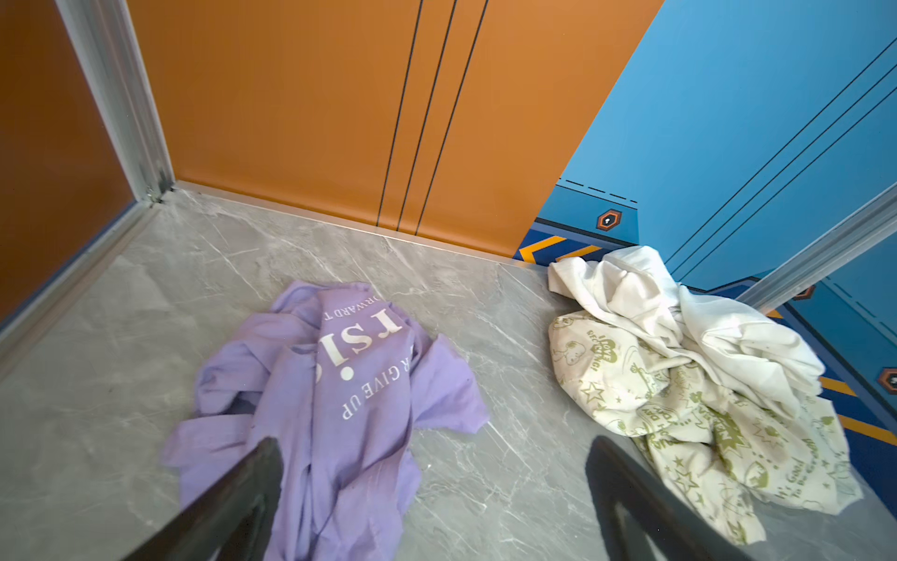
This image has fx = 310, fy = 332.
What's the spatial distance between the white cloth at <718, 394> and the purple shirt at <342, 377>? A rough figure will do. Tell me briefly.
Roughly 18 inches in a straight line.
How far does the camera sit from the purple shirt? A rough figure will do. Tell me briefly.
Around 11 inches.
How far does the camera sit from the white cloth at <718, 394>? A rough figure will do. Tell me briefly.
Close to 16 inches.
